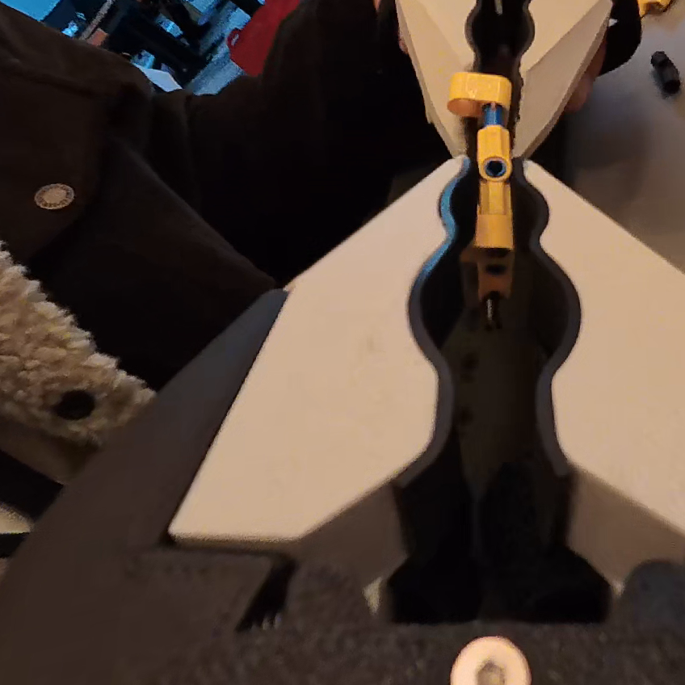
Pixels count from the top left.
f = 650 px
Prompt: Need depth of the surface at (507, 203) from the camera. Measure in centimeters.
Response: 13.0cm

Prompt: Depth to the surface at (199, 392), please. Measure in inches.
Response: 3.5in

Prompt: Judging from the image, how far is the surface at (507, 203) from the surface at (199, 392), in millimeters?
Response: 75mm

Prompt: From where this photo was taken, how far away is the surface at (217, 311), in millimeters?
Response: 352mm

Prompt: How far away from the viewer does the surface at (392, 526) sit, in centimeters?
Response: 7.4cm

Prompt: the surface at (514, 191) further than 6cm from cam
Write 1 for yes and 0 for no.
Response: 1

